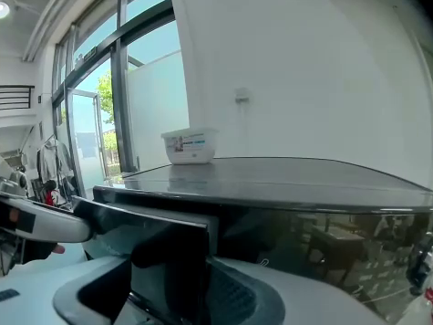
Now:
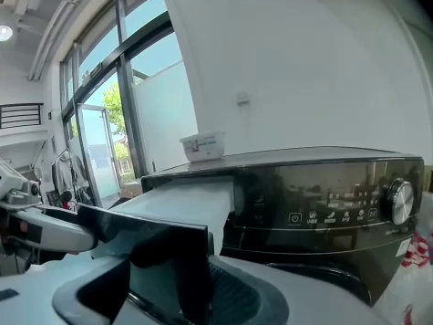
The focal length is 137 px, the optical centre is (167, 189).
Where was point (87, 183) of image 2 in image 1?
[71, 173]
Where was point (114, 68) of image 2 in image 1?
[108, 53]
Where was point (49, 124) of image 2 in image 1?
[38, 108]
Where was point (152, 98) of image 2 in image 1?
[145, 87]
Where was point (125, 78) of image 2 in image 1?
[118, 64]
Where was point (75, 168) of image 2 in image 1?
[60, 156]
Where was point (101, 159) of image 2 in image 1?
[88, 148]
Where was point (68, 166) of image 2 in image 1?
[53, 154]
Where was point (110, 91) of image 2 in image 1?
[106, 78]
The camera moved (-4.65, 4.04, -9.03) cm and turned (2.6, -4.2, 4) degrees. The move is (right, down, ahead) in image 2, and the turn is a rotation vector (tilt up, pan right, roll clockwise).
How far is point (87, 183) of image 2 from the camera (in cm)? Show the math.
Match in image 1: (71, 173)
Lens distortion: too large to triangulate
Estimated depth ≈ 271.3 cm
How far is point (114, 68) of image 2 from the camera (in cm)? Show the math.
Match in image 1: (108, 53)
Lens distortion: too large to triangulate
Estimated depth ≈ 164.3 cm
